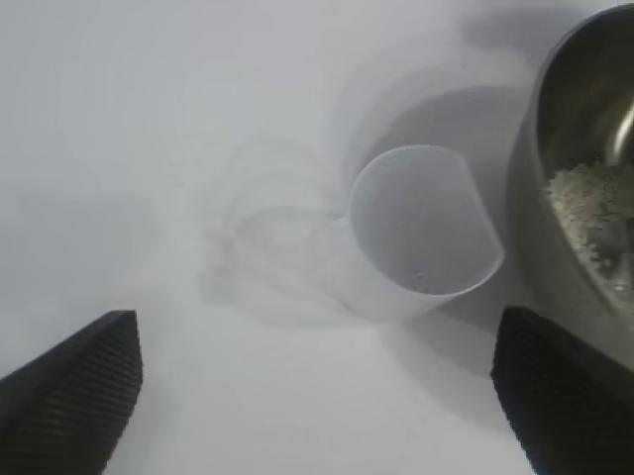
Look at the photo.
Does the spot at pixel (528, 362) fall at a range of less than 5 inches from the camera?

yes

Does the spot at pixel (591, 204) fall at a range of less than 8 inches from the camera?

no

Does the spot at pixel (43, 178) fall at a range of less than 20 inches from the camera?

yes

Does the spot at pixel (587, 390) fall at a range of less than 1 inch from the camera?

no

Does the spot at pixel (449, 377) fall at a range of less than 5.5 inches from the camera?

no

Does the spot at pixel (241, 449) fall at a range of less than 20 inches from the camera?

yes

